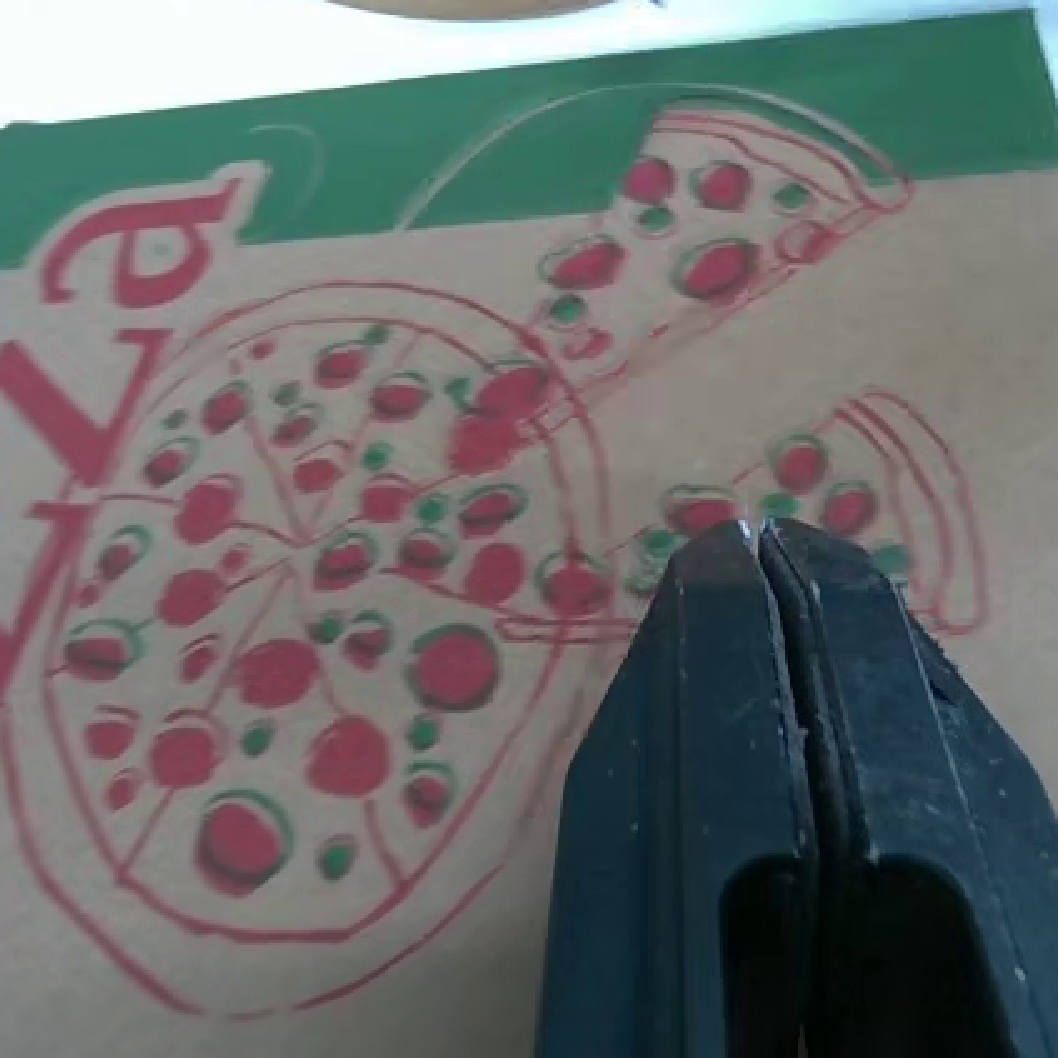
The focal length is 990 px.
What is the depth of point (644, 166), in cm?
14.2
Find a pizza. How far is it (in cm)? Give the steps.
Position in the image: (298, 714)
Opposite edges: (143, 979), (492, 317)
Size in pixels = √((492 − 143)² + (979 − 317)²) = 748 px
Physical size ≈ 8.9 cm
Distance = focal length × physical size / size in pixels = 990 × 8.9 / 748 = 11.8 cm
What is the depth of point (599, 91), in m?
0.15
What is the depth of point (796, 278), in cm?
13.3
